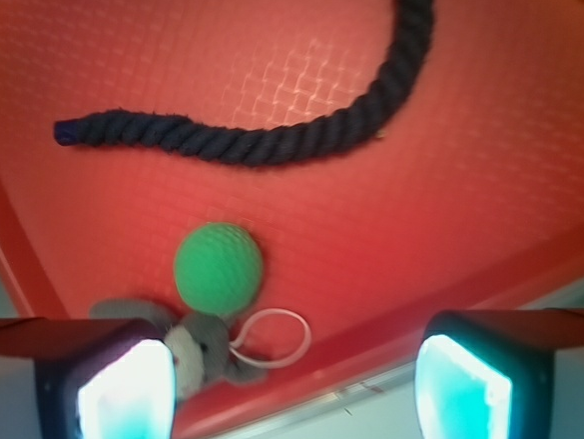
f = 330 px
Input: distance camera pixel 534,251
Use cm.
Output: 16.9
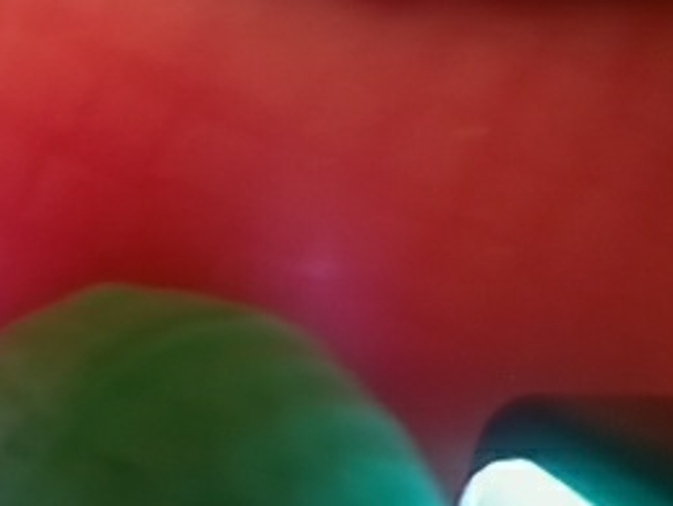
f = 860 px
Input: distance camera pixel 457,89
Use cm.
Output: 9.2
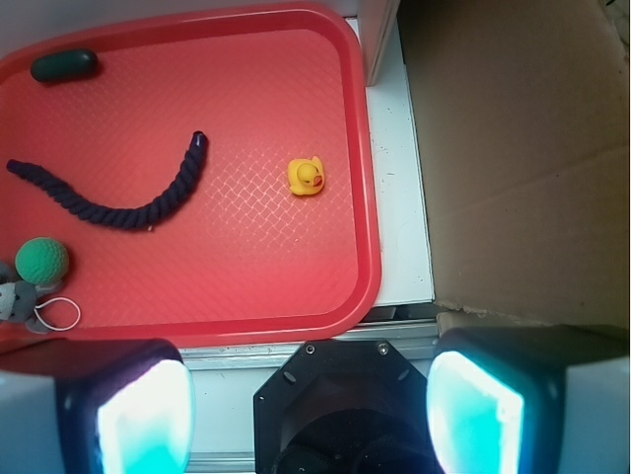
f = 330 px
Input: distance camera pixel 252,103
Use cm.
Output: 31.9
